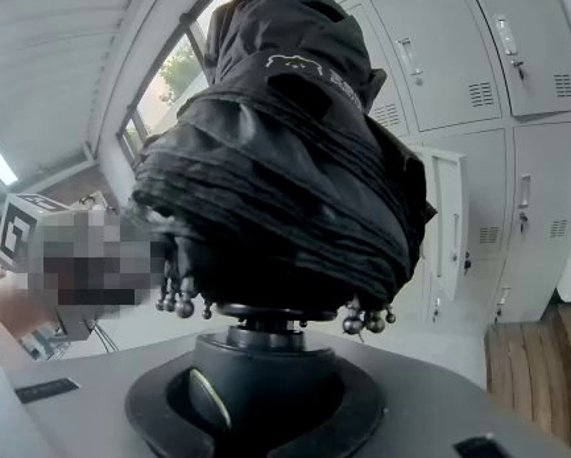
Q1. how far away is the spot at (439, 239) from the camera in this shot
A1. Around 21.5 inches.

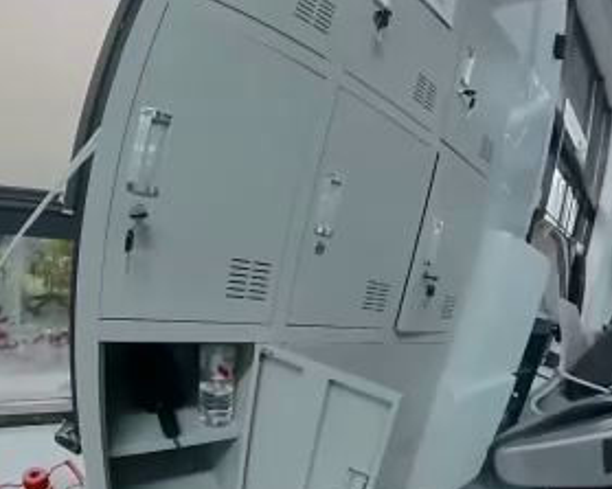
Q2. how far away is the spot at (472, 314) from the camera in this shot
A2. Around 36.3 inches.

